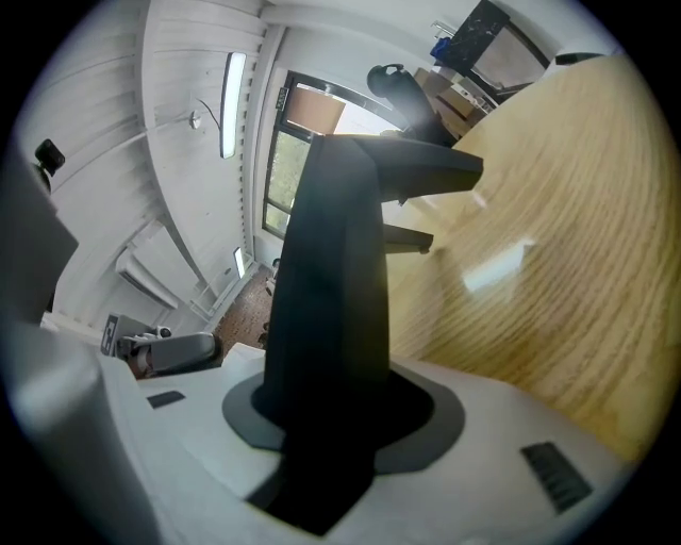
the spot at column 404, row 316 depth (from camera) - 13.4 centimetres
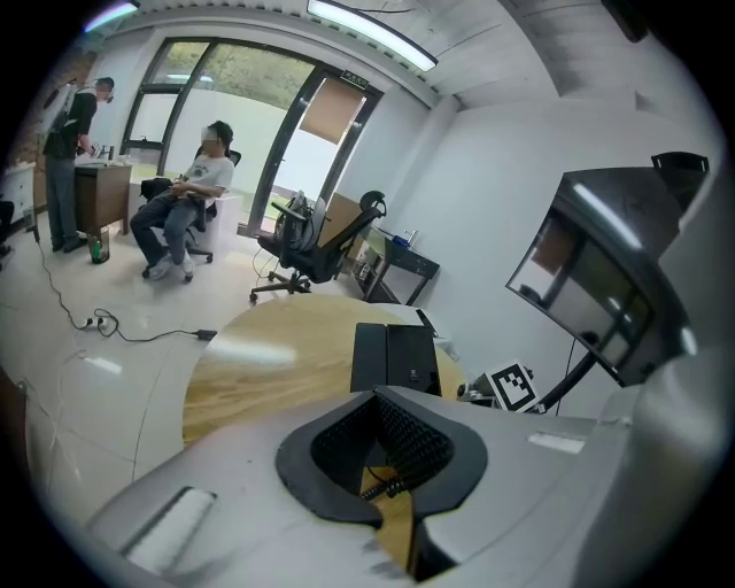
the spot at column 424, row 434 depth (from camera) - 6.5 centimetres
